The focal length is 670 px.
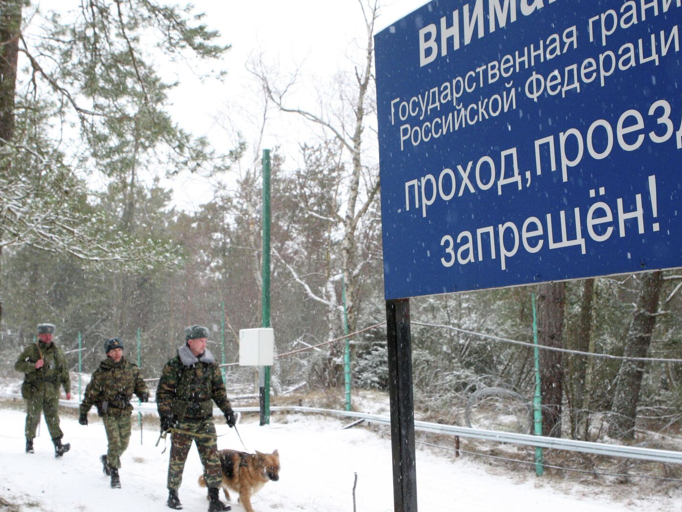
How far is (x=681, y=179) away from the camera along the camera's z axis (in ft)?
7.26

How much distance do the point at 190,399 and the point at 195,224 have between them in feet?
79.8

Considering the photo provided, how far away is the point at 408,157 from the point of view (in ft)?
10.6

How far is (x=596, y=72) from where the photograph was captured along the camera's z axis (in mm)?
2509

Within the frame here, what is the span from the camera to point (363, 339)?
17324mm

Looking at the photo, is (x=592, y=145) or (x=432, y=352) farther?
(x=432, y=352)

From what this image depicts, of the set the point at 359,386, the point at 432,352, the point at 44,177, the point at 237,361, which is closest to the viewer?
the point at 44,177

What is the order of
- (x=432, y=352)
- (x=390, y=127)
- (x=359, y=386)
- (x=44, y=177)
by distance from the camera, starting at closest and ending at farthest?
(x=390, y=127) → (x=44, y=177) → (x=432, y=352) → (x=359, y=386)

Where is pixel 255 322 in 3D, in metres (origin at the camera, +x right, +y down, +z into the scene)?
(-3.24, 2.53, 26.04)

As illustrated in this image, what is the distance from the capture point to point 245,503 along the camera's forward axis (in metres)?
6.68

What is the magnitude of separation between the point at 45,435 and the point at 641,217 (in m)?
12.1

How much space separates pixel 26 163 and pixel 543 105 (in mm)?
5579

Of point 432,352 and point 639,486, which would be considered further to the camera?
point 432,352

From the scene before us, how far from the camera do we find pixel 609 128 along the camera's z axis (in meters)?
2.45

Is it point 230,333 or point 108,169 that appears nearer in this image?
point 108,169

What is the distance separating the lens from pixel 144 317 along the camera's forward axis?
32.4 m

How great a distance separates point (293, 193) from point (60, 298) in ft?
45.3

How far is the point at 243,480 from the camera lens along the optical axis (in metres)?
6.74

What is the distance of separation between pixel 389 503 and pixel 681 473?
336 cm

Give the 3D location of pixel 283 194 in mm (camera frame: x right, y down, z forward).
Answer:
(-2081, -2265, 24904)

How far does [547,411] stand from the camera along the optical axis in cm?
947

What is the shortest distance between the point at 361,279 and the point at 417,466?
39.0 ft

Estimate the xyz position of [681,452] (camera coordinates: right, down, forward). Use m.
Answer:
(3.85, 2.22, 7.43)
